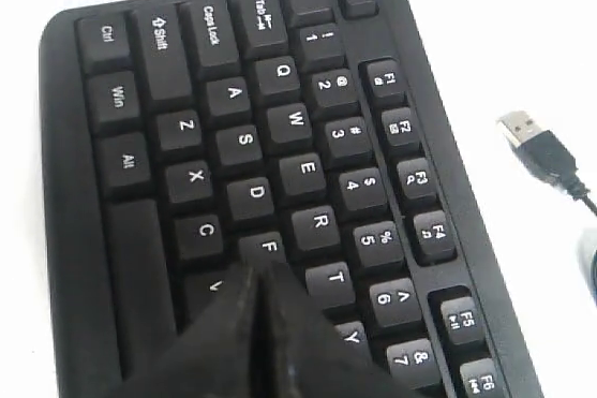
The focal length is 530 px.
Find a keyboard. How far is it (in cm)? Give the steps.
Location: (257, 122)
Edges: (48, 255), (476, 209)
Size in pixels = sqrt((476 - 48)^2 + (255 - 209)^2) = 430 px
Real size ≈ 14.5 cm
Depth = focal length * real size / size in pixels = 530 * 14.5 / 430 = 17.9 cm
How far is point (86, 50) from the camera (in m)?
0.19
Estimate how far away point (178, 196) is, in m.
0.17
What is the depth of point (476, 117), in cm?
21.5
